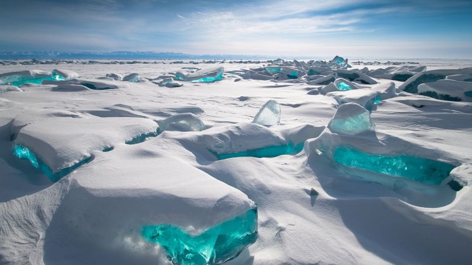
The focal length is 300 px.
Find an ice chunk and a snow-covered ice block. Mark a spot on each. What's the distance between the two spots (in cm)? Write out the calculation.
Ice chunk: at (394, 165), depth ≈ 213.6 cm
Snow-covered ice block: at (75, 140), depth ≈ 206.7 cm
Gap across the image ≈ 227.1 cm
Depth gap = 213.6 - 206.7 = 6.9 cm
Distance = √(gap across the image² + depth gap²) = √(227.1² + 6.9²) = 227.2 cm
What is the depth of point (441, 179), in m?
2.026
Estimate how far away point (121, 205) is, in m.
1.466
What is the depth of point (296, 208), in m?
1.780
